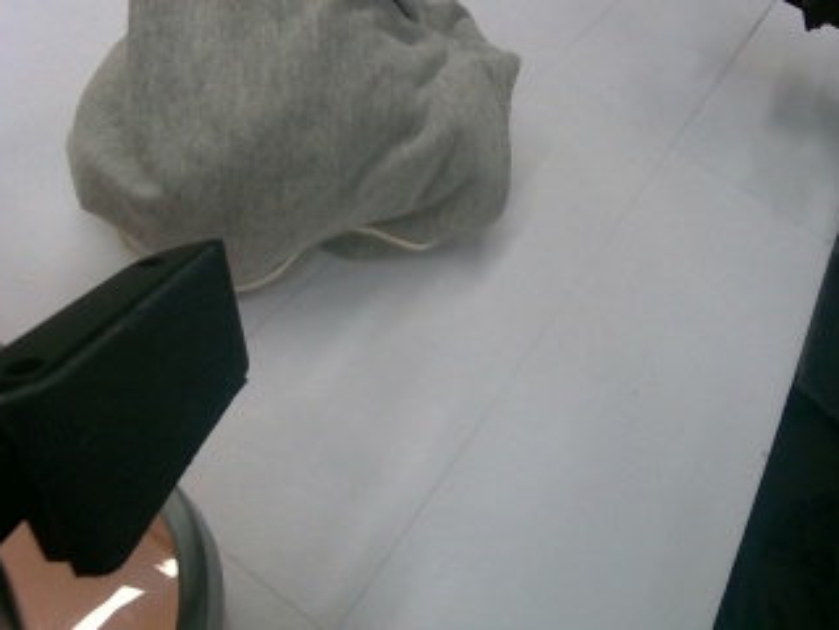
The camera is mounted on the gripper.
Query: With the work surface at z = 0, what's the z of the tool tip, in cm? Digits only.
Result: 12.1
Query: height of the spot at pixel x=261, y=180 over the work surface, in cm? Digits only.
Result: 6.5
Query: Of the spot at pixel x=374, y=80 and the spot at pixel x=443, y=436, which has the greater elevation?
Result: spot at pixel x=374, y=80
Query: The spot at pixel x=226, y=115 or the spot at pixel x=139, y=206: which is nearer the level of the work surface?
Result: spot at pixel x=139, y=206
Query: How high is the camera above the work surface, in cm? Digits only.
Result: 20.7
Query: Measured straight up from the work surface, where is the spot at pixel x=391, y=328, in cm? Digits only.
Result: 0.0
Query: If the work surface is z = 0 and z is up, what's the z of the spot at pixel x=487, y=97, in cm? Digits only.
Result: 6.3
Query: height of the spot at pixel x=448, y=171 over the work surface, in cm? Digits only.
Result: 4.8
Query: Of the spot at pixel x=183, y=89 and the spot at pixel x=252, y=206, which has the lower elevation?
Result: spot at pixel x=252, y=206
